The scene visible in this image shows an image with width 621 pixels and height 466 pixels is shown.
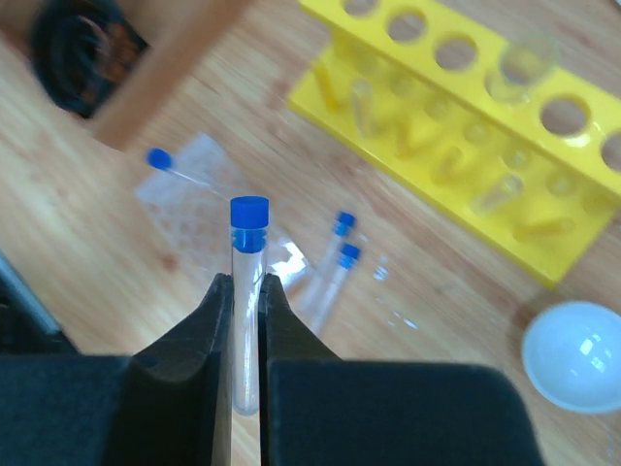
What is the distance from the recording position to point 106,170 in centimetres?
36.5

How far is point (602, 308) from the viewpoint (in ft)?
0.893

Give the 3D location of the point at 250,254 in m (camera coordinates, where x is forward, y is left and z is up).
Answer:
(0.135, 0.020, -0.007)

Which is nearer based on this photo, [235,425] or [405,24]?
[235,425]

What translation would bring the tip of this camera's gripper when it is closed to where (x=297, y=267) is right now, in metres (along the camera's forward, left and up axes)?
(0.176, -0.010, -0.008)

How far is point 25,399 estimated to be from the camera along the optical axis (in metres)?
0.030

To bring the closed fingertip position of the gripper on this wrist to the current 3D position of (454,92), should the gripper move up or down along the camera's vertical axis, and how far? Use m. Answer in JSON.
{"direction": "up", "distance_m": 0.094}

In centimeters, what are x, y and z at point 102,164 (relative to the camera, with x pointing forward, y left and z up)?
(36.6, 19.2, 6.3)

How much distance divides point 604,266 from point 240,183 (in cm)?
26.2

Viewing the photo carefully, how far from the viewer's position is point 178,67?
344mm

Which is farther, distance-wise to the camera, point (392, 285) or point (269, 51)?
point (269, 51)

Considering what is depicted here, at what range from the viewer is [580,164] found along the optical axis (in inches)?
8.59

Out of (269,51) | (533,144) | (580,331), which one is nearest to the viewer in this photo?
(533,144)

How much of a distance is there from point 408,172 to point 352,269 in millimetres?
81

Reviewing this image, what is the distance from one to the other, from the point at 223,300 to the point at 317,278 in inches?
8.29

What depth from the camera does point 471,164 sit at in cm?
30.1

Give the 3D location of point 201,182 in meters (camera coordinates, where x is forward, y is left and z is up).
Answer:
(0.337, 0.090, 0.042)

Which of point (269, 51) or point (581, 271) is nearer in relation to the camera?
point (581, 271)

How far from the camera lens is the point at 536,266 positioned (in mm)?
288

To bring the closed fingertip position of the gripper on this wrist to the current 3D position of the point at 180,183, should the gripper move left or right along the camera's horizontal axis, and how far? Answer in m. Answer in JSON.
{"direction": "left", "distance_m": 0.087}

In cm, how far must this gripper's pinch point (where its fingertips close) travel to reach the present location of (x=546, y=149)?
16.9

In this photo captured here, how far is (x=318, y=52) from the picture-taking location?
34.3 centimetres

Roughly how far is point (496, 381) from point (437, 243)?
0.287 meters

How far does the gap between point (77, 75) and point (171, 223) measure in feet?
0.471

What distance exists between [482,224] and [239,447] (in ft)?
0.814

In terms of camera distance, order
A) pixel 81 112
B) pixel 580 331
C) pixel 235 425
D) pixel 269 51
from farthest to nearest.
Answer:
pixel 269 51
pixel 81 112
pixel 580 331
pixel 235 425

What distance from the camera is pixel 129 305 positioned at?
1.136ft
